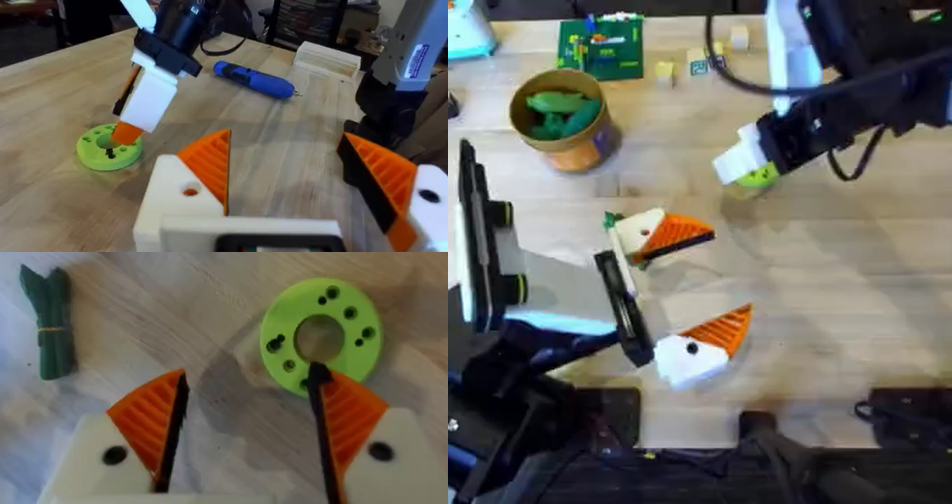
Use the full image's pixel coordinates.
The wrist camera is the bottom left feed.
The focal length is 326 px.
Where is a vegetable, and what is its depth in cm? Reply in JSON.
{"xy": [48, 323], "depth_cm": 28.0}
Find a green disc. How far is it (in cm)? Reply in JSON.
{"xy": [282, 316], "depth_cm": 24.4}
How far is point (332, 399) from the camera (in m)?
0.181
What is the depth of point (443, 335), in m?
0.243
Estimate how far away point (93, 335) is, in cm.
29.7
